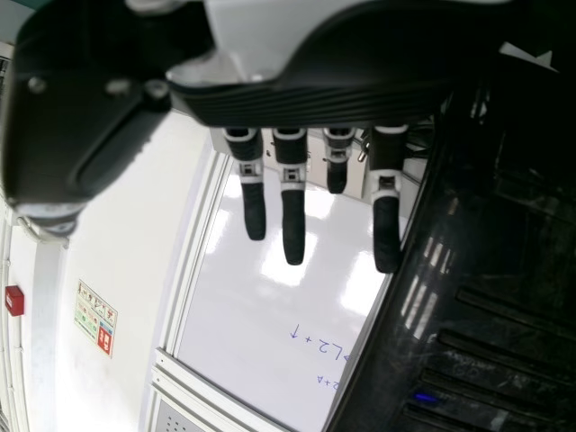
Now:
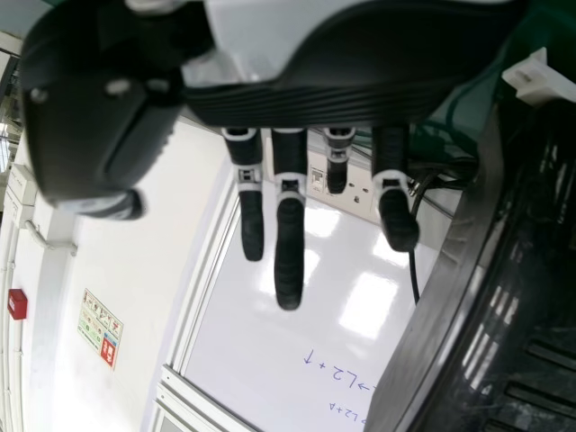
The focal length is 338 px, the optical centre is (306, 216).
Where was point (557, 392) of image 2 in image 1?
[494, 342]
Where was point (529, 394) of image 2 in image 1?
[464, 343]
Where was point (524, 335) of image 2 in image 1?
[452, 281]
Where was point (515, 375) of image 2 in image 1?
[446, 323]
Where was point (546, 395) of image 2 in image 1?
[483, 344]
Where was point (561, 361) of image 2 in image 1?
[494, 309]
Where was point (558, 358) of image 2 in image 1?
[491, 306]
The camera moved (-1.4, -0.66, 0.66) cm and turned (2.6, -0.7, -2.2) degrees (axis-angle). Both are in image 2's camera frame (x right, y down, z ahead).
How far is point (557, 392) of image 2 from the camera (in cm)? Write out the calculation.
Match in image 1: (494, 342)
Lens distortion: too large to triangulate
Estimated depth ≈ 5.4 cm
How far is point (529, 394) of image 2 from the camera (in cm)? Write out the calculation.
Match in image 1: (464, 343)
Lens distortion: too large to triangulate
Estimated depth ≈ 5.7 cm
